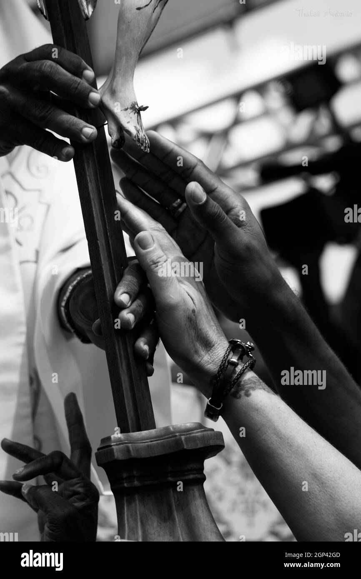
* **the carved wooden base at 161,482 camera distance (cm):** 72.7
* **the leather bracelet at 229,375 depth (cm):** 80.1
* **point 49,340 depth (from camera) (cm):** 101.8
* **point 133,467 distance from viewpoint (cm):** 72.3
